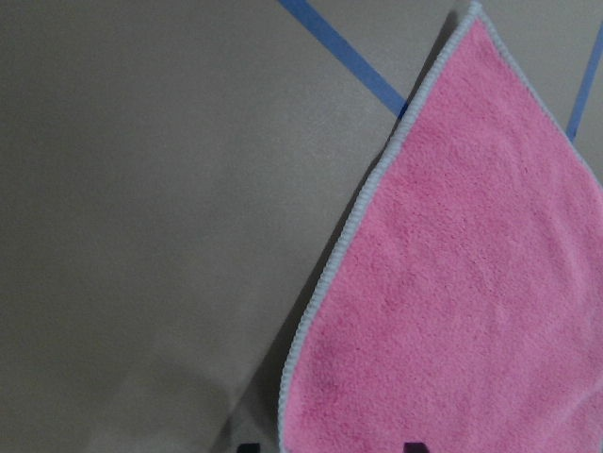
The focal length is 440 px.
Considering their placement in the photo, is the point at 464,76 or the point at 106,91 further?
the point at 464,76

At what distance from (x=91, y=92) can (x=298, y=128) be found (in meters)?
0.079

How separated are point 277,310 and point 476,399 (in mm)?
127

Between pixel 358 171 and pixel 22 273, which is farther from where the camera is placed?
pixel 358 171

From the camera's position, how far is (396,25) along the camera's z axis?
213 mm

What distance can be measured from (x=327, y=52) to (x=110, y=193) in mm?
110

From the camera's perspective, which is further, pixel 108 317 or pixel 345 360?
pixel 345 360

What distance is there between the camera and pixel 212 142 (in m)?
0.168

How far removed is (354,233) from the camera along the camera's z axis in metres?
0.194

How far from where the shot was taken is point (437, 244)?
21.9 cm

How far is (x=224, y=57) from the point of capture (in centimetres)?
17.1

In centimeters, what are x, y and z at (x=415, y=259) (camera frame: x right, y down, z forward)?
(5.5, 1.5, 21.1)

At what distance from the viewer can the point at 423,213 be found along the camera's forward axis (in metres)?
0.214

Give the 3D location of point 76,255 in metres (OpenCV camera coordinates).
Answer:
(-0.075, 0.009, 0.145)

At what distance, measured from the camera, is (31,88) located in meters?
0.140

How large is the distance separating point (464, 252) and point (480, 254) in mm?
12

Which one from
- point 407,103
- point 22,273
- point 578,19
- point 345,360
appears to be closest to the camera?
point 22,273

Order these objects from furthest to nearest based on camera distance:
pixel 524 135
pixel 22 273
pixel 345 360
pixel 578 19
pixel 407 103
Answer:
pixel 578 19 → pixel 524 135 → pixel 407 103 → pixel 345 360 → pixel 22 273

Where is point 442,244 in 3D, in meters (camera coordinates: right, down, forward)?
(0.071, 0.008, 0.220)

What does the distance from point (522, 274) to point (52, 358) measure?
0.769 feet

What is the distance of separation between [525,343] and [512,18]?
190 mm

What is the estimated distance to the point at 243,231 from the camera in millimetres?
173

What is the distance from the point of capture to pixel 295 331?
183 mm
